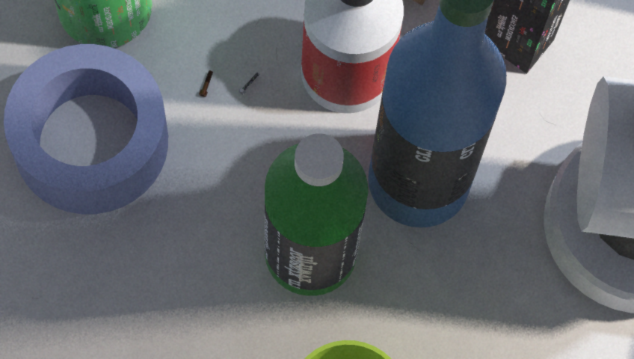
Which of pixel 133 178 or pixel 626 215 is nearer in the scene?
pixel 626 215

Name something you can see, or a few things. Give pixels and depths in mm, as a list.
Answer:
- bolt (205, 84): 1174 mm

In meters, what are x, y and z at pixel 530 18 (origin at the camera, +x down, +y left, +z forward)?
(-0.115, -0.153, 1.119)

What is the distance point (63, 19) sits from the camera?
1164 mm

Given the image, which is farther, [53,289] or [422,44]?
[53,289]

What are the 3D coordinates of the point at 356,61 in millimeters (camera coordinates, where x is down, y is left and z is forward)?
(-82, -28, 1090)

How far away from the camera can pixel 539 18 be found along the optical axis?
3.643 ft

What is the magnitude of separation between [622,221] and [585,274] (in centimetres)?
10.5

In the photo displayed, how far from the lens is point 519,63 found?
46.69 inches

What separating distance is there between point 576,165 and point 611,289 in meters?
0.094

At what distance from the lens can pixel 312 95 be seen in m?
1.174

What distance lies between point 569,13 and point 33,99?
0.416 metres

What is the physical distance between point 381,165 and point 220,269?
5.68 inches

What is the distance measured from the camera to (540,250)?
44.95 inches

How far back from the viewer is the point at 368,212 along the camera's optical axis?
114.8cm

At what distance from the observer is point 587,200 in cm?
103.1

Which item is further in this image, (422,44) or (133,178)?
(133,178)

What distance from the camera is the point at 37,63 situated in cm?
112.9
